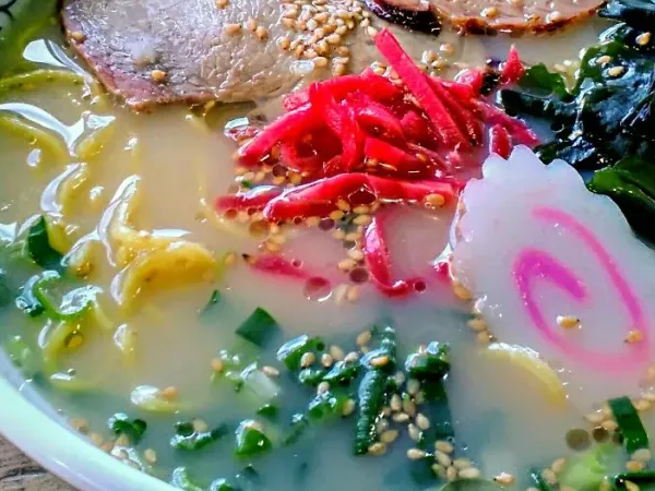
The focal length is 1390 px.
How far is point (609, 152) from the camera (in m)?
0.26
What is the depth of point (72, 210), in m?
0.26
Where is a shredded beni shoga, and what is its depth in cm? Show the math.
Location: (372, 150)
Opposite edges: (219, 211), (521, 73)
Apparent span = sqrt((521 - 219)**2 + (211 - 73)**2) = 332 px
Actual span ~ 6.3 cm
Depth = focal length * actual span / apparent span = 1390 * 6.3 / 332 = 26.4 cm
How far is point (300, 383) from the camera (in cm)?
23.8
